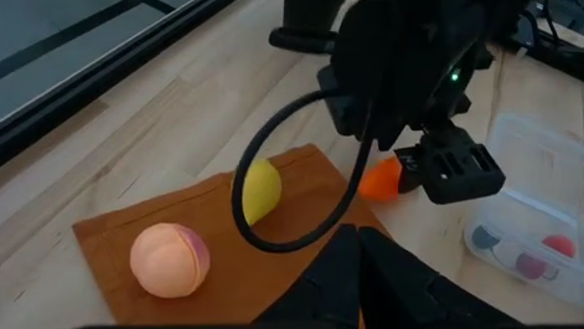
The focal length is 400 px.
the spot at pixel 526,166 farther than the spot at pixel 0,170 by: 5 inches
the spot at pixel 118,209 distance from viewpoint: 13 inches
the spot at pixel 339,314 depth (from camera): 2 inches
